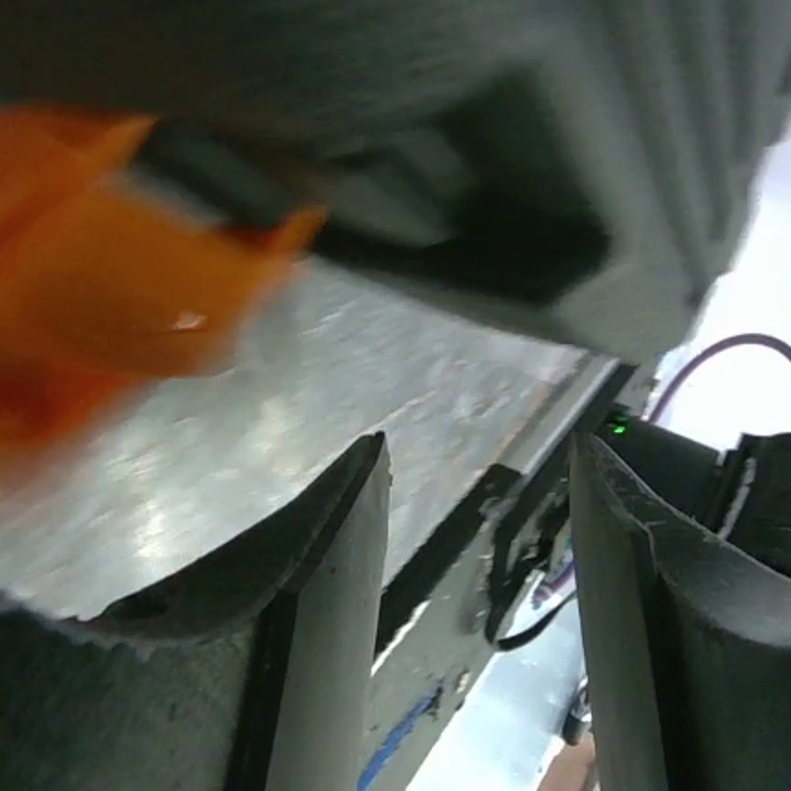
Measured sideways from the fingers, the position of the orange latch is 0.039 metres to the left.
